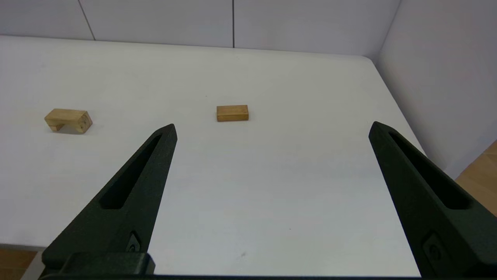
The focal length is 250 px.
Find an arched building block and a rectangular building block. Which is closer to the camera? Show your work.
Arched building block: at (68, 120), depth ≈ 40.7 cm
Rectangular building block: at (232, 113), depth ≈ 44.9 cm
Depths: 40.7 < 44.9
Closer to the camera: arched building block
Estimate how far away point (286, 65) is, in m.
0.606
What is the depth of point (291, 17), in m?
0.604
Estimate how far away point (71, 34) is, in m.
0.690
